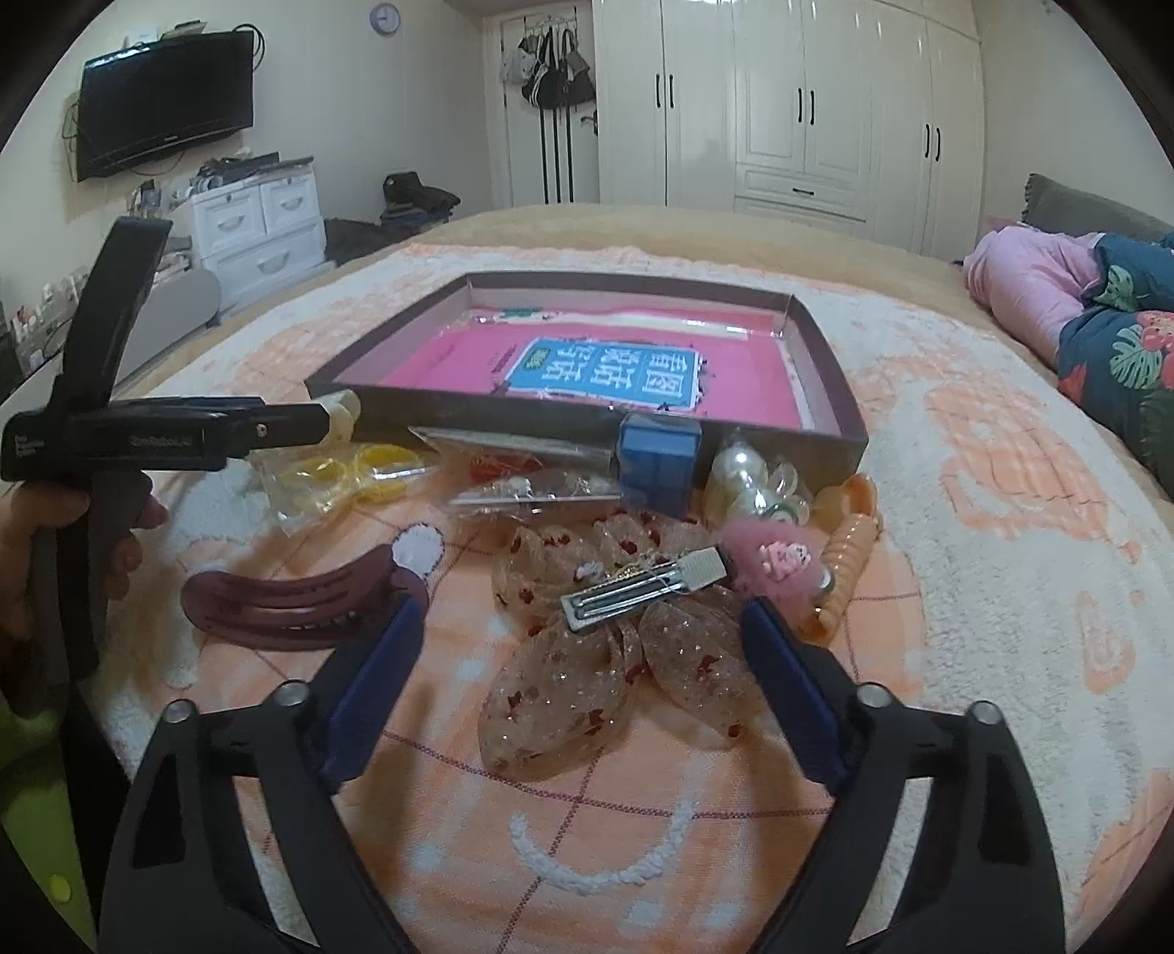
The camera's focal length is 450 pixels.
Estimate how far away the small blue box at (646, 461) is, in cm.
17.1
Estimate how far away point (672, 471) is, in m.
0.17
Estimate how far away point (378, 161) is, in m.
1.78
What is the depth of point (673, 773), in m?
0.10
